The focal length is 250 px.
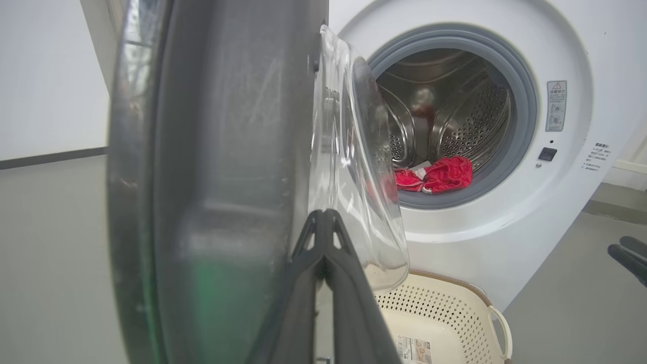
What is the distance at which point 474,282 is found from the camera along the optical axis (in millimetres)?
576

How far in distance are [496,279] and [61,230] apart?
4.360 ft

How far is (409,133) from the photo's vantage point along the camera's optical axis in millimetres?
827

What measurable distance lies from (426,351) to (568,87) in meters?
0.597

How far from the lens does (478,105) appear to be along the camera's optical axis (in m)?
0.688

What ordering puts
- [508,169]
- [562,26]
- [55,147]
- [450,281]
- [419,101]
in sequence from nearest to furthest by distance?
[562,26]
[508,169]
[450,281]
[419,101]
[55,147]

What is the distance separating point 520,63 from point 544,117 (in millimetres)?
102

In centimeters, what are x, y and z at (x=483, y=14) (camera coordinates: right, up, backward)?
(23.7, 24.3, -35.1)

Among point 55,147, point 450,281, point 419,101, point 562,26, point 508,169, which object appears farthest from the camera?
point 55,147

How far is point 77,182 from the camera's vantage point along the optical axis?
1051mm

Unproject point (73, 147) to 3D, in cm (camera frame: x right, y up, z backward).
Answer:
(-127.3, 15.4, -118.4)

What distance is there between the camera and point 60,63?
3.301 ft

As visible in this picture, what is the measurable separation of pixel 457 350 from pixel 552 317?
1.052 feet

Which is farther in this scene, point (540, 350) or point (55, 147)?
point (55, 147)

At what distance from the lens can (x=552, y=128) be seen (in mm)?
398

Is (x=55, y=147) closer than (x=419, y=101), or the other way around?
(x=419, y=101)

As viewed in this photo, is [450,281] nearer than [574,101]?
No

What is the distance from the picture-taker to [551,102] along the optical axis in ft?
1.250

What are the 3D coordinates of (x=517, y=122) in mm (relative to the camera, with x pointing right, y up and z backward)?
(331, 95, -410)

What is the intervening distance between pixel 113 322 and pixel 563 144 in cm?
100.6

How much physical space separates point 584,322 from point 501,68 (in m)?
0.756

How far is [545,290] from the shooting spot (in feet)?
2.335

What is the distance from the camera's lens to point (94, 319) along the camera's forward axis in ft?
1.848
